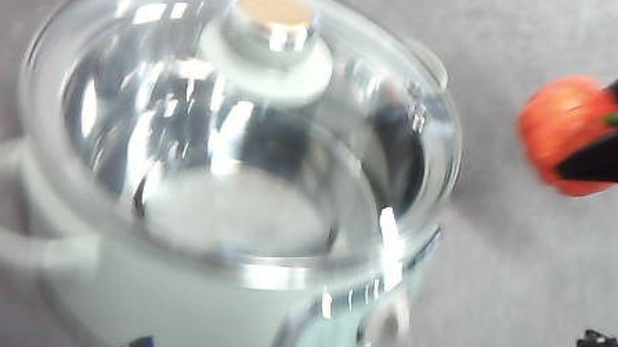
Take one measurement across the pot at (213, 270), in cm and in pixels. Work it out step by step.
Real size ≈ 22.7 cm
Opposite edges: (18, 83), (419, 270)
Size in pixels = √((419 - 18)² + (270 - 83)²) = 442 px
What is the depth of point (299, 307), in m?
0.311
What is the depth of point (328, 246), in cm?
45.2
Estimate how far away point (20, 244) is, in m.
0.284
